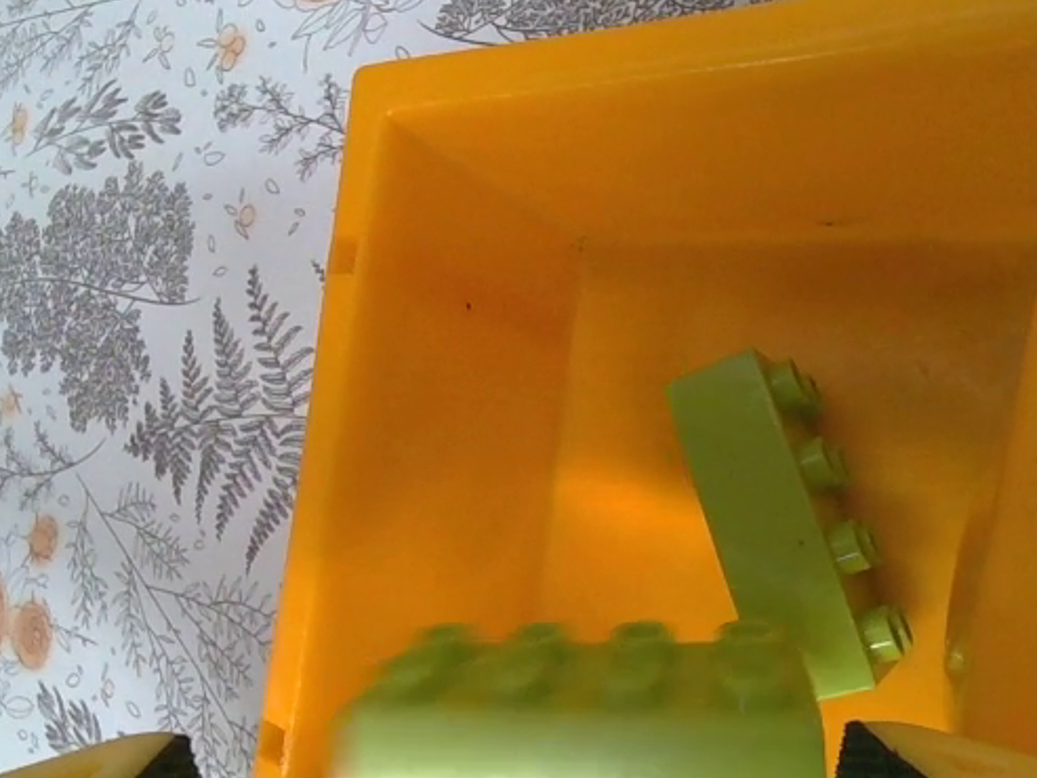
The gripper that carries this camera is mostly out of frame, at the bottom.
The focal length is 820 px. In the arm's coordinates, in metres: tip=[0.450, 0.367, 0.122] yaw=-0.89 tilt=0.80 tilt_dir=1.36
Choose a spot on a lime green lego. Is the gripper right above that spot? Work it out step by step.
Lime green lego: at (766, 474)
Where the gripper would land: (547, 755)
Offset right in the image ~ 0.011 m
Offset up in the image ~ 0.039 m
Image right, in the arm's axes = (cos(yaw), sin(yaw)) = (cos(-0.89), sin(-0.89)) = (0.629, -0.777)
Image up, in the arm's axes = (-sin(yaw), cos(yaw)) = (0.777, 0.629)
Move = offset right * image right + offset up * image up = 0.011 * (0.629, -0.777) + 0.039 * (0.777, 0.629) = (0.037, 0.016) m
Target = tip + move = (0.450, 0.367) + (0.037, 0.016) = (0.487, 0.383) m
Distance to move = sqrt(0.037**2 + 0.016**2) = 0.040 m
Lined up (within 0.02 m)? 0.040 >= 0.02, so no
